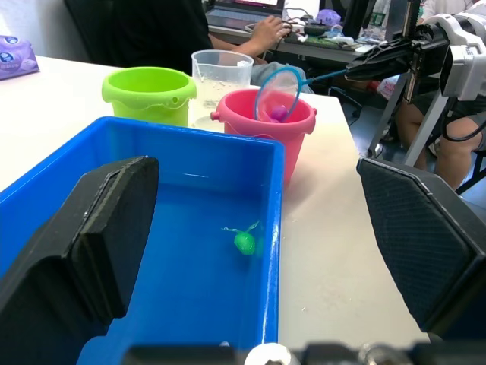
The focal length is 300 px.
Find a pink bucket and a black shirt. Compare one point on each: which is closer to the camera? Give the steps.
Pink bucket: at (237, 100), depth ≈ 36.6 cm
Black shirt: at (176, 30), depth ≈ 85.9 cm
Depths: 36.6 < 85.9
Answer: pink bucket
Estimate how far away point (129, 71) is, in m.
0.393
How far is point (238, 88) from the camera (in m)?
0.440
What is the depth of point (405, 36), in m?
0.341
